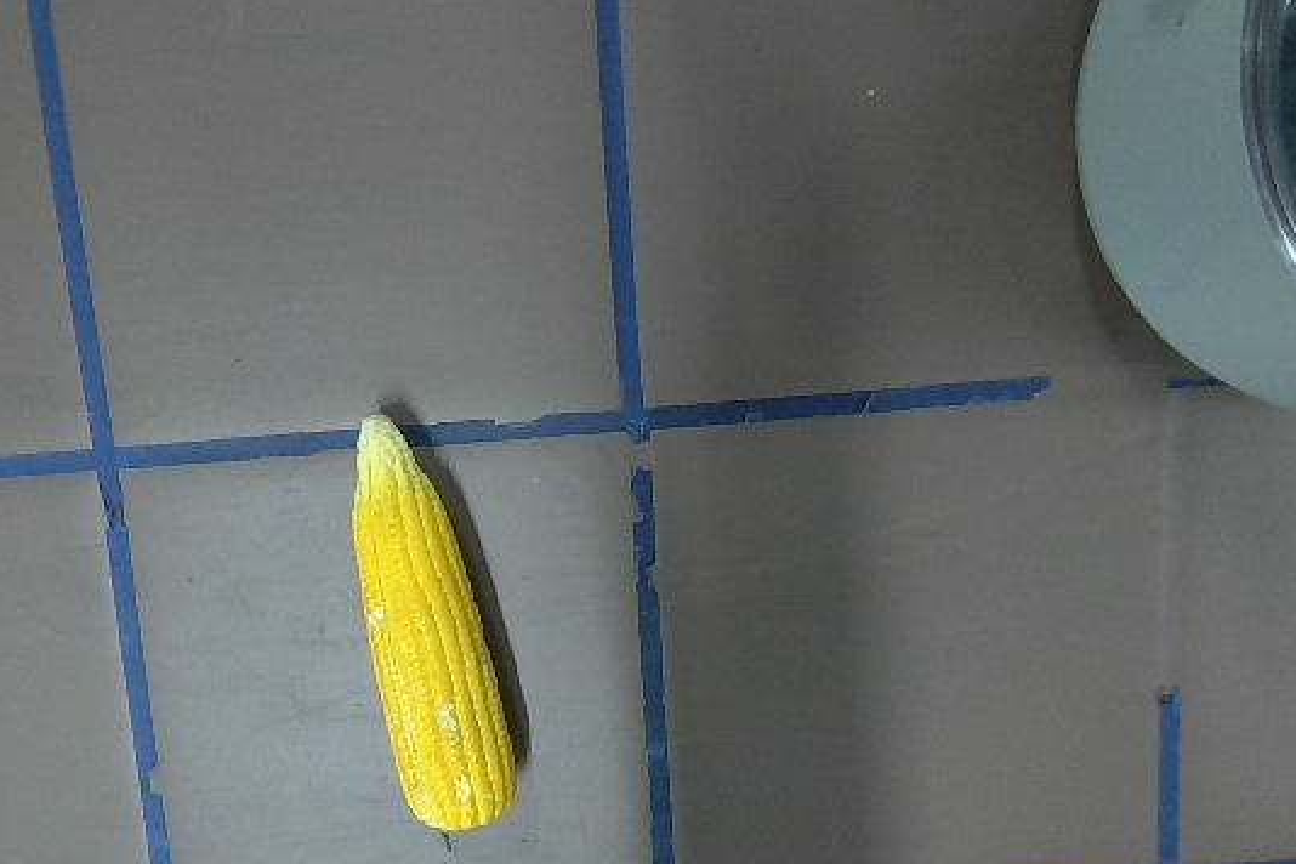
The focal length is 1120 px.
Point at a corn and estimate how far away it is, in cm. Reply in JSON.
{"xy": [452, 751], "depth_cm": 50.2}
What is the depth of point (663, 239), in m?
0.488
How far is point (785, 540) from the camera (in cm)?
51.1
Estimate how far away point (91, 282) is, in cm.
49.2
